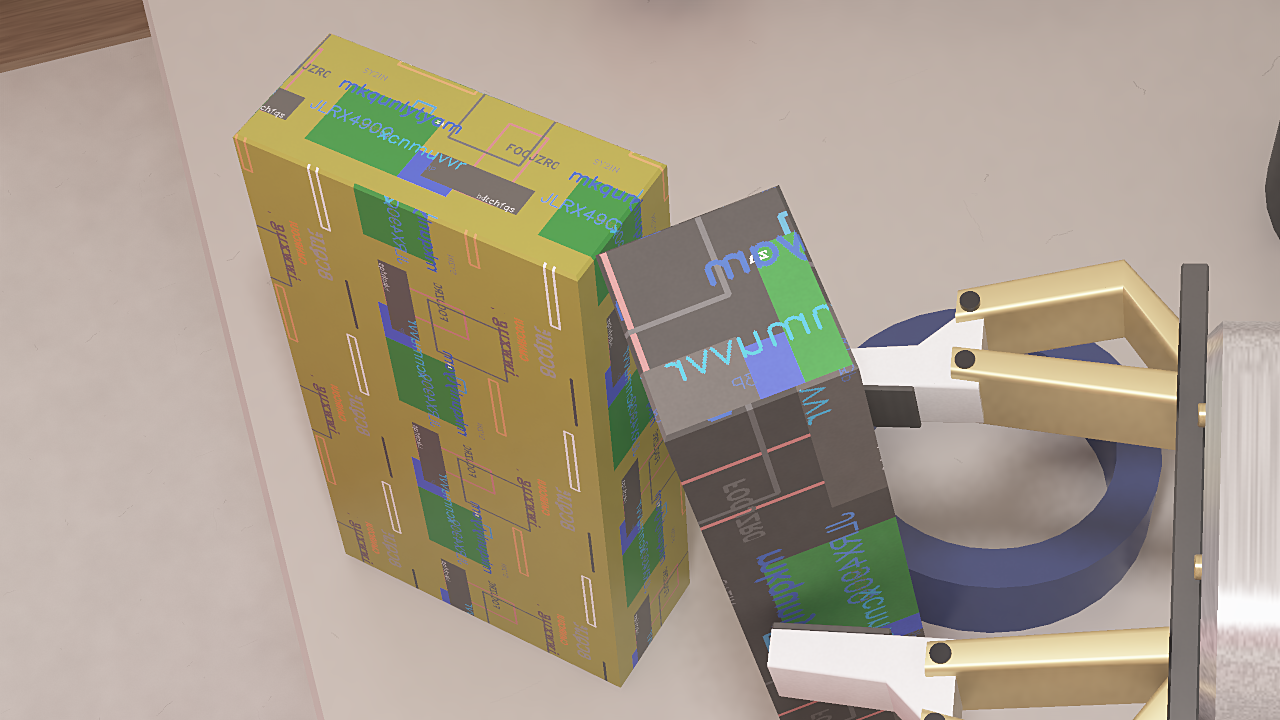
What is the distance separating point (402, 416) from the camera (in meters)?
0.588

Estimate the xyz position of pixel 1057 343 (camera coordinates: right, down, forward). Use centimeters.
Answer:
(9.4, -0.4, 50.3)

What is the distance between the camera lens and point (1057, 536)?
635 millimetres

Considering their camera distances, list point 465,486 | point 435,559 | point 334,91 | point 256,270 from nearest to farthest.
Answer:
point 334,91
point 465,486
point 435,559
point 256,270

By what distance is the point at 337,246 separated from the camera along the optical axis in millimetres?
542

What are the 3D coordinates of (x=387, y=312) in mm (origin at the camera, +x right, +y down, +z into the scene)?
(-62, -12, 553)

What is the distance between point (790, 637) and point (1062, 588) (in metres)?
0.190

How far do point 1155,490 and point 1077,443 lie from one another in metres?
0.045

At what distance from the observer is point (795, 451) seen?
1.370ft

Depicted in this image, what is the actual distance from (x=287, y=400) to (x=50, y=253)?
4.101 feet

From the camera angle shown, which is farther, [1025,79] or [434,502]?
[1025,79]

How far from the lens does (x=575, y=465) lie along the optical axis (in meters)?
0.559

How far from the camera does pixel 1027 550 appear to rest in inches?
24.91

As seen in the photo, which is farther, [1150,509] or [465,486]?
[1150,509]

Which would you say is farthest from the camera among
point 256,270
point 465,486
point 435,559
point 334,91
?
point 256,270

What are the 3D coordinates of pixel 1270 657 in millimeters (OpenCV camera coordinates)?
(120, 56, 425)

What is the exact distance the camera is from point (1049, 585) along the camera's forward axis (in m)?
0.628

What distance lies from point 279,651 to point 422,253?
1160 mm

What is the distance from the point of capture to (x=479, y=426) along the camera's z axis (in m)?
0.570

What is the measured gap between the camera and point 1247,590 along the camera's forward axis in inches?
16.84

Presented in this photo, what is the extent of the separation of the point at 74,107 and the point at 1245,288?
4.839ft

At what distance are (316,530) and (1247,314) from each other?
0.987 feet

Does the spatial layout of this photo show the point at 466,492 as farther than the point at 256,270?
No
